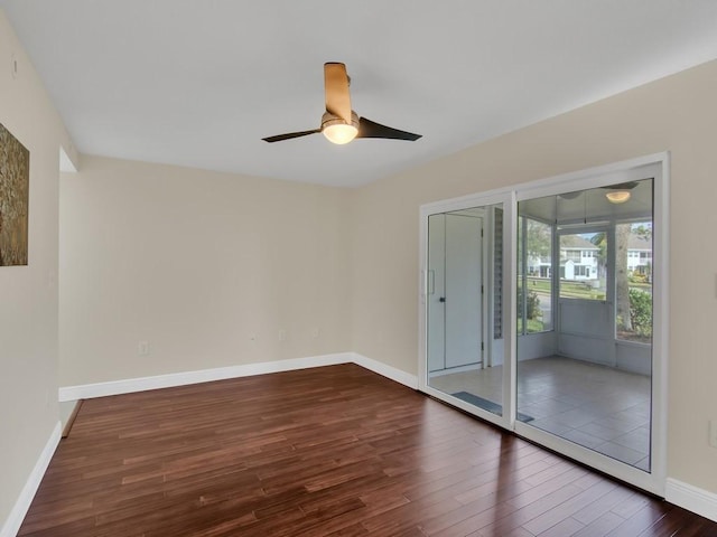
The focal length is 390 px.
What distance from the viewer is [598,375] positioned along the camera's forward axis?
2785 millimetres

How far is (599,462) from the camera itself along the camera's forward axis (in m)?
2.59

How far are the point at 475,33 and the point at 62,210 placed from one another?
13.1 feet

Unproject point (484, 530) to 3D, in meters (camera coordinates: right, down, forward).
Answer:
(0.65, 1.35, 2.01)

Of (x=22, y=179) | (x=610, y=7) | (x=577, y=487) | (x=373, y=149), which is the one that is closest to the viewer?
(x=610, y=7)

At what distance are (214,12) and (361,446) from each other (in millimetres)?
2822

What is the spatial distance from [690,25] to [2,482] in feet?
12.6

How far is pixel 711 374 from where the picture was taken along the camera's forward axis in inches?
83.0

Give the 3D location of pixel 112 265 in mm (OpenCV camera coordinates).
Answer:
(-2542, -29, 4035)

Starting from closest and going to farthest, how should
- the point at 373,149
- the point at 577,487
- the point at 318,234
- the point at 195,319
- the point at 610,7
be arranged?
the point at 610,7 < the point at 577,487 < the point at 373,149 < the point at 195,319 < the point at 318,234

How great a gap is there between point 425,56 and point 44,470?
3.42 meters

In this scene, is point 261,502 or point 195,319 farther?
point 195,319

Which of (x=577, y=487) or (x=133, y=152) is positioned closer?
(x=577, y=487)

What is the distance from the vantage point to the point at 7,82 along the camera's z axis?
1.83m

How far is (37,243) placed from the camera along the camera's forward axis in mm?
2385

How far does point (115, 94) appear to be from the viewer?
256 centimetres

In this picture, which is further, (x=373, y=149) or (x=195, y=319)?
(x=195, y=319)

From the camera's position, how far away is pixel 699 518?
82.8 inches

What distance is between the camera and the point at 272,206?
4934 mm

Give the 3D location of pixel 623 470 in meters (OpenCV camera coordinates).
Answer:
(1.68, 1.28, 2.47)

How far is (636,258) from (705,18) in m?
1.33

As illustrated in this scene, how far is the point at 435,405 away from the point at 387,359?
1.09 metres

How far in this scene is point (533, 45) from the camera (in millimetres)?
1975
